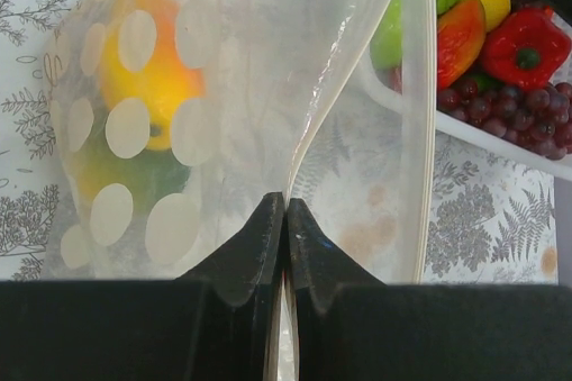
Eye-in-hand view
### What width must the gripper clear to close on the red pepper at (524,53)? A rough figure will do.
69 millimetres

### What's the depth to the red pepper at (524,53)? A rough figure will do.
412 millimetres

